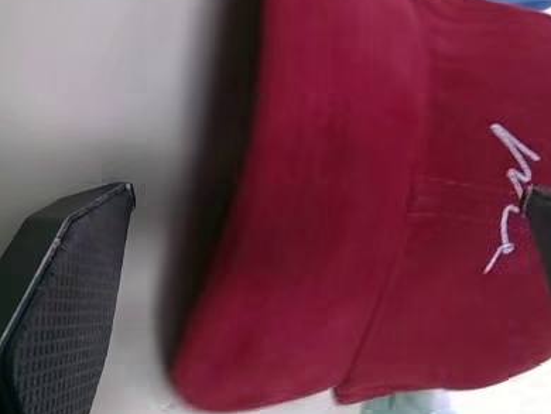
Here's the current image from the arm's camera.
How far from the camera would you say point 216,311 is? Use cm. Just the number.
11.1

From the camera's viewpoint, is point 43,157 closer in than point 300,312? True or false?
True.

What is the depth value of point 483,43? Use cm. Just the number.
17.9

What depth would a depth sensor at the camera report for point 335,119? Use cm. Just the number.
11.7

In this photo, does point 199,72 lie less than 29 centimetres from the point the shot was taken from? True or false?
True.

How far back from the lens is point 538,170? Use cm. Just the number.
17.9

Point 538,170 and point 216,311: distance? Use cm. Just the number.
12.0

